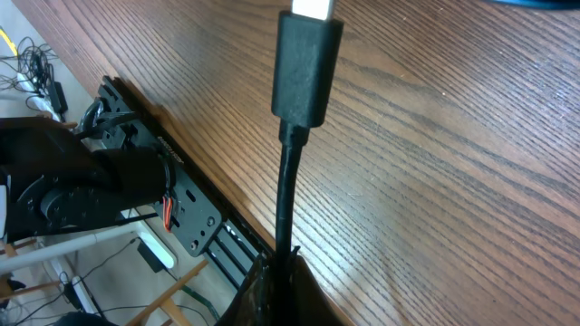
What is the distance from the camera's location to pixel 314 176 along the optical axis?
26.8 centimetres

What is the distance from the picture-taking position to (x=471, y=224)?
213 mm

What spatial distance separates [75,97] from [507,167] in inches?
95.80

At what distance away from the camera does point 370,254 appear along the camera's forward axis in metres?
0.252

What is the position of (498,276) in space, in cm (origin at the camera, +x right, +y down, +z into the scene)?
(15.1, 8.2, 20.8)

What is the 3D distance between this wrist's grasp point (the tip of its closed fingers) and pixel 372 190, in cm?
16.6

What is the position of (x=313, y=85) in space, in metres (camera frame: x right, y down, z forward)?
(0.007, -0.020, 0.079)

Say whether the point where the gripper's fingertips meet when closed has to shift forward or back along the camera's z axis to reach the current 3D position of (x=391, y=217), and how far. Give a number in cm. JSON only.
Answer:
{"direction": "forward", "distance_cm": 14.5}

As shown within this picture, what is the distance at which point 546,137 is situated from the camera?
18.8 centimetres

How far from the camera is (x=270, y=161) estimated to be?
289 millimetres

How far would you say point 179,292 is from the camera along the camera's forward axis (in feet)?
5.263

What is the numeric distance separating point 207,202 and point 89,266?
236.0 cm

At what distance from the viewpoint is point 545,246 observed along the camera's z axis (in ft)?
0.636

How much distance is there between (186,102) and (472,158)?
28.6 centimetres

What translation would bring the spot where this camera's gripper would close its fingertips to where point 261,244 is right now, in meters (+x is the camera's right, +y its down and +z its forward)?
(-0.026, 0.050, 0.204)

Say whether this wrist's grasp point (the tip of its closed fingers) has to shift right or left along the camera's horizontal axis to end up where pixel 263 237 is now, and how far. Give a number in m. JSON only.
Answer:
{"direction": "left", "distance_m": 0.025}

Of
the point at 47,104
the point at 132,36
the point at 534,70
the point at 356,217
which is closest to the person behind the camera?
the point at 534,70

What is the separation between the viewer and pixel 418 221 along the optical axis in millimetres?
230

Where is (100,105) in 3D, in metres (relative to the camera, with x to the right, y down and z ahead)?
(-0.238, -0.071, 0.371)

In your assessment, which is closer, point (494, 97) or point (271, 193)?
point (494, 97)

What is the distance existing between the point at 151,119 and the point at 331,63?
12.83 inches

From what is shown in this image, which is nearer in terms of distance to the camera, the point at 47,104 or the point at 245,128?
the point at 245,128

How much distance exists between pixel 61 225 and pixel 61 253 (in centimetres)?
172.5

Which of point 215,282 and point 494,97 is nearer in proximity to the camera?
point 494,97

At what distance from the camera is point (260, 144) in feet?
0.960

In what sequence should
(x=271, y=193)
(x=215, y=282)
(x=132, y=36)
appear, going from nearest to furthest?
(x=271, y=193)
(x=132, y=36)
(x=215, y=282)

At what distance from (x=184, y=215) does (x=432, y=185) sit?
0.242m
